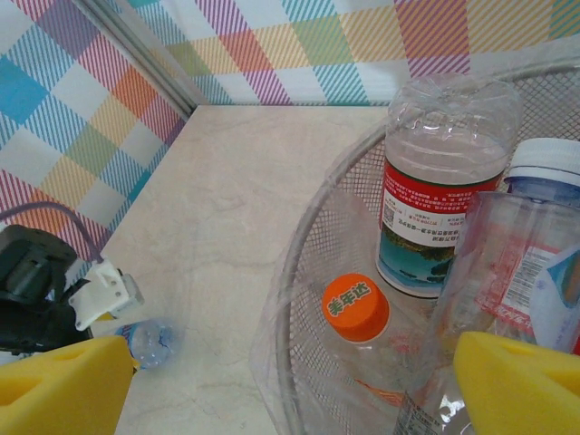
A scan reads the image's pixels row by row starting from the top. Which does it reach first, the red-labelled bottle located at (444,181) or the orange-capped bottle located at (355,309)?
The red-labelled bottle.
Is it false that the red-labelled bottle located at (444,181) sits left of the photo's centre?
Yes.
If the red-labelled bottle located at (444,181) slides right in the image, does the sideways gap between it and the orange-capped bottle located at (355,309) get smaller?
No.
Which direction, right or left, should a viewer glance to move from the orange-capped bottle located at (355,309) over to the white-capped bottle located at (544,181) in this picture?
Right.
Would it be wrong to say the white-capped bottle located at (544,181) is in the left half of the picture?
Yes.
